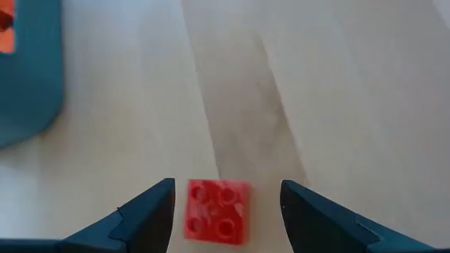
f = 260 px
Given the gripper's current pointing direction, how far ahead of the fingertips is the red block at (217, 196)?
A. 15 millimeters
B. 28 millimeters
B.
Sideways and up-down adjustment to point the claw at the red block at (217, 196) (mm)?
4 millimeters left, 20 millimeters down
